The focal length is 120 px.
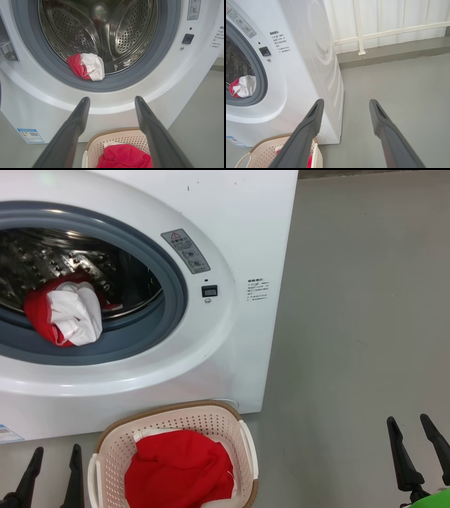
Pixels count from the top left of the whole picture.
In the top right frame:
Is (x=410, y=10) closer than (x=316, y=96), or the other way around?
(x=316, y=96)

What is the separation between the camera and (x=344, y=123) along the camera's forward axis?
0.631 meters

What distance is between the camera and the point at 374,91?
80.0cm

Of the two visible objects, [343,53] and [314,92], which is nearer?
[314,92]

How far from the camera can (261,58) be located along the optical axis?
1.069ft

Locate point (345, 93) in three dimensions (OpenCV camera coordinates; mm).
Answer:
(60, 72, 871)

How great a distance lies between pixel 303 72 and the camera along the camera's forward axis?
0.314m

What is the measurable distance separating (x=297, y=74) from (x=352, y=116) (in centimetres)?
44.3

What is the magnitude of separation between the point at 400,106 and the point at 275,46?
64.0 cm

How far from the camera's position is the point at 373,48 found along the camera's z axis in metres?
1.335

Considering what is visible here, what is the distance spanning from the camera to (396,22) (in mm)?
1131

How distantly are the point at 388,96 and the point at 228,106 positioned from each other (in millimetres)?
794

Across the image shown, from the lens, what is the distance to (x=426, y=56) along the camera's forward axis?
1.011 m

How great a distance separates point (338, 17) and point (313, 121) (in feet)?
4.106

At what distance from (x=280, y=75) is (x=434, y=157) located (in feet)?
1.919

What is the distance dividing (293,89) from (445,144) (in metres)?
0.582

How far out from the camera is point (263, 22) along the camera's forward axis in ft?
0.833

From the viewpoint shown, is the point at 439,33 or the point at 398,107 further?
the point at 439,33

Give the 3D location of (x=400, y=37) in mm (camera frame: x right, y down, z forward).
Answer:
(671, -503, 1244)

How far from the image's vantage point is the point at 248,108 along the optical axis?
451 mm

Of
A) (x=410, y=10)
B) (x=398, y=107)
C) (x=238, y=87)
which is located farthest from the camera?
(x=410, y=10)

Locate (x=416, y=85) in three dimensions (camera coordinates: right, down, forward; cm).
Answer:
(51.1, 0.8, 73.1)

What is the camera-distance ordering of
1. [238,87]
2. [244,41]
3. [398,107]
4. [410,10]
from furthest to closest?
[410,10]
[398,107]
[238,87]
[244,41]
